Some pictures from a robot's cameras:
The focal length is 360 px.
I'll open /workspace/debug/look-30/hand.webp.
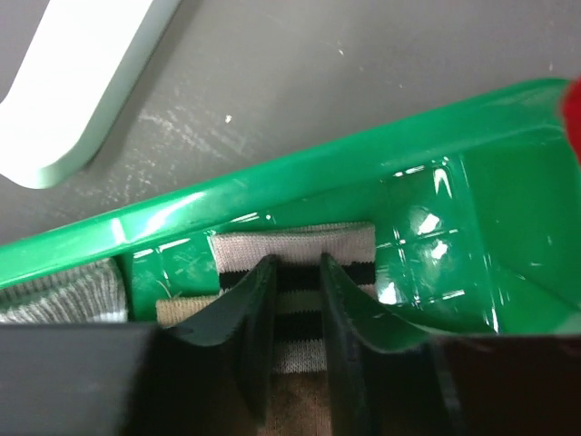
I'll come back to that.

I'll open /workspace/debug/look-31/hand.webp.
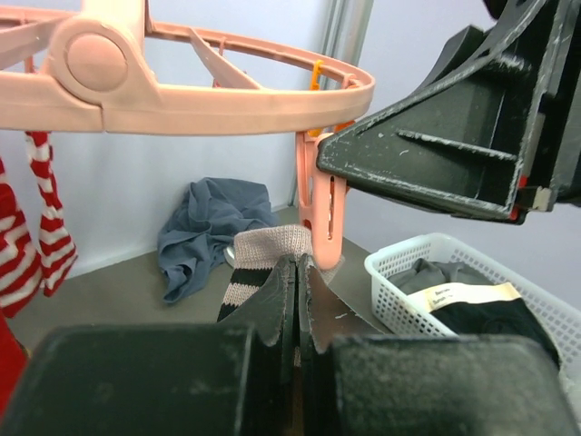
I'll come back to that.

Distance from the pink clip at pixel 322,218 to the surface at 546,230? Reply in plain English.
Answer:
Measured point to point, the surface at 546,230 and the pink clip at pixel 322,218 are 0.632 m apart.
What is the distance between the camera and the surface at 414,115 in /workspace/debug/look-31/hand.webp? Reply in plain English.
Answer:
The estimated depth of the surface at 414,115 in /workspace/debug/look-31/hand.webp from the camera is 0.146 m.
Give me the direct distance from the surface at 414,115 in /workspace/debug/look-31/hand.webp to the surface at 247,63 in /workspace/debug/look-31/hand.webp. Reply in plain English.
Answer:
Taking depth into account, the surface at 414,115 in /workspace/debug/look-31/hand.webp and the surface at 247,63 in /workspace/debug/look-31/hand.webp are 0.611 m apart.
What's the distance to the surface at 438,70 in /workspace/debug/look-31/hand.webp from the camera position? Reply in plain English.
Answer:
The distance from the camera to the surface at 438,70 in /workspace/debug/look-31/hand.webp is 0.193 m.
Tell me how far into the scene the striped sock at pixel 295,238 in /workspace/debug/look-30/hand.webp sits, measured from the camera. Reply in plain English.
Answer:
The striped sock at pixel 295,238 in /workspace/debug/look-30/hand.webp sits 0.138 m from the camera.
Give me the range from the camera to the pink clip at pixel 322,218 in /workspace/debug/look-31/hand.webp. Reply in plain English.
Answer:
The picture puts the pink clip at pixel 322,218 in /workspace/debug/look-31/hand.webp at a depth of 0.153 m.
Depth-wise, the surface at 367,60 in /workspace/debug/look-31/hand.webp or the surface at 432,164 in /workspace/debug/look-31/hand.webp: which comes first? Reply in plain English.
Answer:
Comparing how far the surface at 367,60 in /workspace/debug/look-31/hand.webp and the surface at 432,164 in /workspace/debug/look-31/hand.webp are from the camera, the nearer is the surface at 432,164 in /workspace/debug/look-31/hand.webp.
